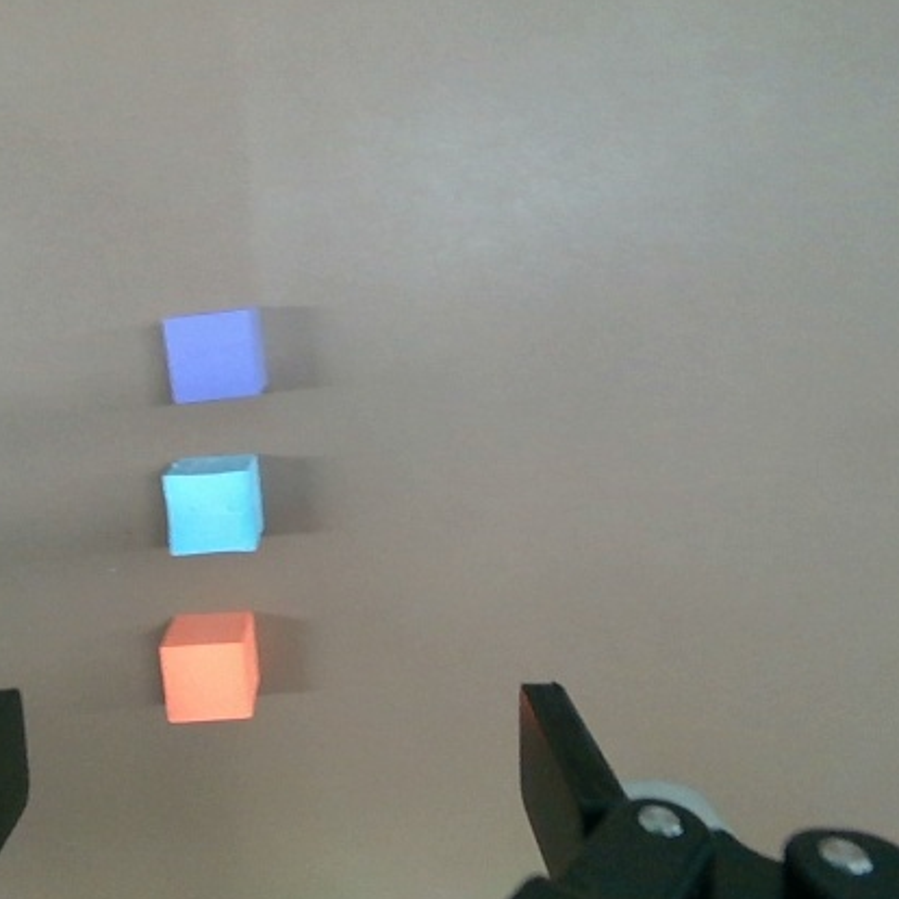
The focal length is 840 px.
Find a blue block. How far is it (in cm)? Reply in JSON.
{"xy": [216, 509], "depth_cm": 60.9}
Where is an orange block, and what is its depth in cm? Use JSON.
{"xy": [209, 667], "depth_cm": 62.5}
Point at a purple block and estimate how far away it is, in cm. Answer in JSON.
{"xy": [216, 348], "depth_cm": 58.6}
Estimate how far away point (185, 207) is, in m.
0.628
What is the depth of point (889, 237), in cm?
61.0
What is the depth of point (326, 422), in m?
0.650
